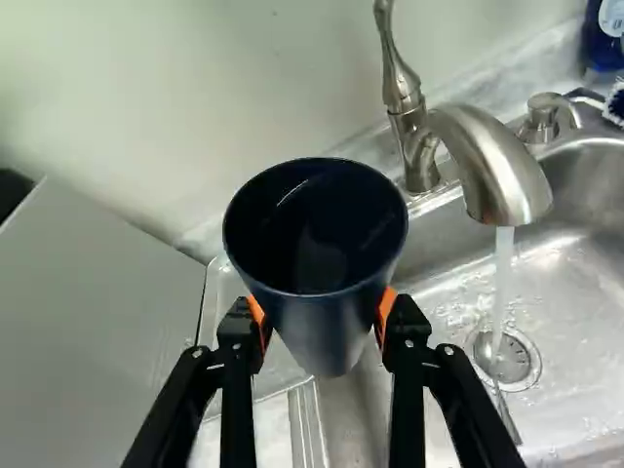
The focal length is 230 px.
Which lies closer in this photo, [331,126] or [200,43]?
[200,43]

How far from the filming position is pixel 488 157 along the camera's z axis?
0.520 feet

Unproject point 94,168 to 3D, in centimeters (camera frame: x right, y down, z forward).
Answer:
(-38.6, -12.8, 39.2)

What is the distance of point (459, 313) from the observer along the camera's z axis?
464 mm

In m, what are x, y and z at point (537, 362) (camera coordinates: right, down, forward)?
(0.358, 0.197, 0.377)

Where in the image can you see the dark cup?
(327, 336)

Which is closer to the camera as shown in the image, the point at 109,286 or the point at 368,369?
the point at 109,286

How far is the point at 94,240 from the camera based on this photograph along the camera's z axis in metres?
0.341

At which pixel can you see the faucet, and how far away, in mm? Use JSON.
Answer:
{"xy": [502, 180], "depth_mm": 153}

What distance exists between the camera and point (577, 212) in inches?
16.02

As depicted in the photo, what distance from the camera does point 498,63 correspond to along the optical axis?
0.366m

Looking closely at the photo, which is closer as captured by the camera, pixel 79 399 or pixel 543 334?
pixel 79 399

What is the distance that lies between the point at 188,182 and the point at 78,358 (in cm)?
30.8

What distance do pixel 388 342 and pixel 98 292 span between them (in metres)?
0.392

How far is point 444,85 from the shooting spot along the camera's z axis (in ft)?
1.295

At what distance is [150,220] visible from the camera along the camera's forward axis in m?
0.490

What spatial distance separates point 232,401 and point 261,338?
4.6cm

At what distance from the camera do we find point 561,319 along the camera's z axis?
38.9cm

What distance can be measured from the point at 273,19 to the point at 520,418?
673 millimetres
